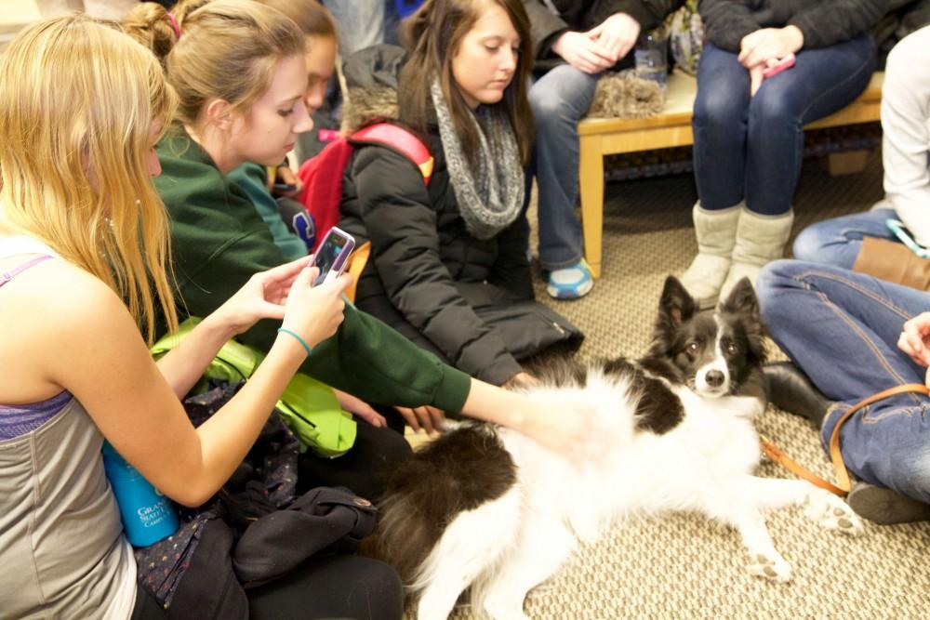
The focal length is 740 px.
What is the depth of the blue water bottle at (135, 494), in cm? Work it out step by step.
Opposite edges: (106, 440), (140, 548)
Physical size ~ 18.1 cm
Size in the image = sqrt((140 - 106)**2 + (548 - 440)**2) = 113 px
Depth = focal length * physical size / size in the image = 740 * 18.1 / 113 = 118.5 cm
